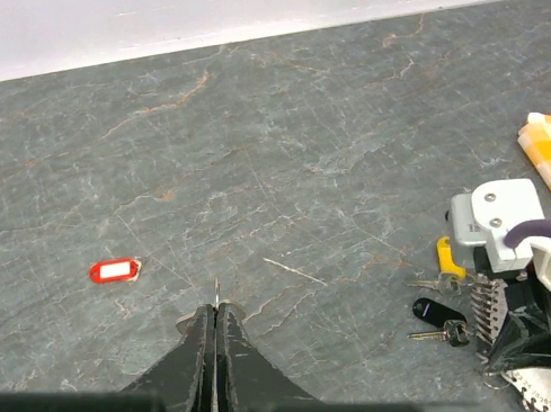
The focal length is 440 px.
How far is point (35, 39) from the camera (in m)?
0.607
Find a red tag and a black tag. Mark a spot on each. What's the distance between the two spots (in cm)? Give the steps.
Red tag: pixel (123, 268), depth ≈ 44.6 cm
Black tag: pixel (432, 312), depth ≈ 40.2 cm
Difference in the image plane ≈ 29.4 cm
Depth difference = 44.6 − 40.2 = 4.4 cm
Straight-line distance = √(difference in the image plane² + depth difference²) = √(29.4² + 4.4²) = 29.7 cm
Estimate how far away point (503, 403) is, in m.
0.362
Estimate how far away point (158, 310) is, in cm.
42.4
